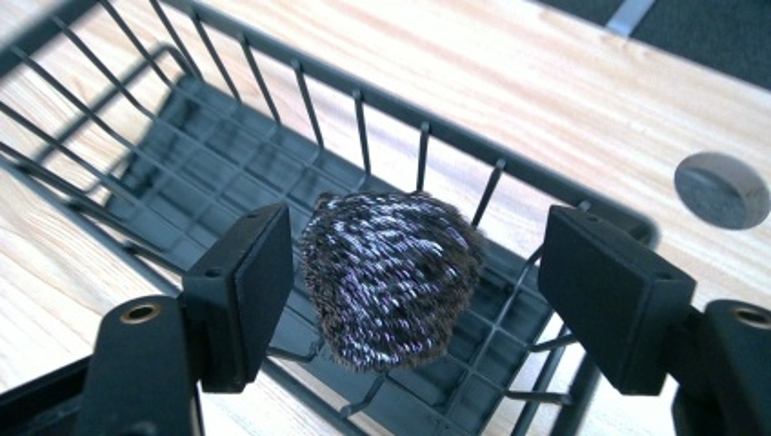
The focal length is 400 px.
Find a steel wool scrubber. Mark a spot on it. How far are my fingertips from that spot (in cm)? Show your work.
Where the fingertips would meet: pixel (415, 248), depth ≈ 11.2 cm
Steel wool scrubber: pixel (391, 277), depth ≈ 10.9 cm
Forward = object depth - fingertip depth = 10.9 - 11.2 = -0.3 cm
Right of the fingertips ≈ -0.7 cm
Down from the fingertips ≈ 0.8 cm
Straight-line distance = √(forward² + right² + down²) = √((-0.3)² + (-0.7)² + 0.8²) = 1.1 cm
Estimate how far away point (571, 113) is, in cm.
24.6
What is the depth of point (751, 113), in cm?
24.0
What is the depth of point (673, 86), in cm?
25.2
